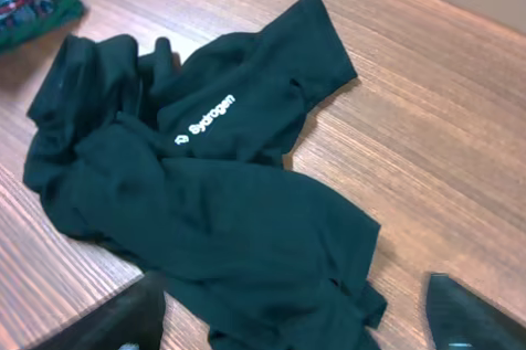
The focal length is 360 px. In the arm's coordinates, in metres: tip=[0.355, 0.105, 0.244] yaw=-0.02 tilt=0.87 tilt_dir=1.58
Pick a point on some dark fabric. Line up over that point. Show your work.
Dark fabric: at (160, 181)
Where the gripper would land: (312, 315)
Offset right in the image ~ -0.146 m
Offset up in the image ~ 0.117 m
Image right, in the arm's axes = (cos(yaw), sin(yaw)) = (cos(-0.02), sin(-0.02)) = (1.000, -0.020)
Image up, in the arm's axes = (-sin(yaw), cos(yaw)) = (0.020, 1.000)
Move = offset right * image right + offset up * image up = -0.146 * (1.000, -0.020) + 0.117 * (0.020, 1.000) = (-0.144, 0.120) m
Goal = tip + move = (0.355, 0.105) + (-0.144, 0.120) = (0.211, 0.225) m
Distance to move = sqrt((-0.144)**2 + 0.120**2) = 0.187 m
Lined up before the move (within 0.02 m)? 0.187 >= 0.02, so no
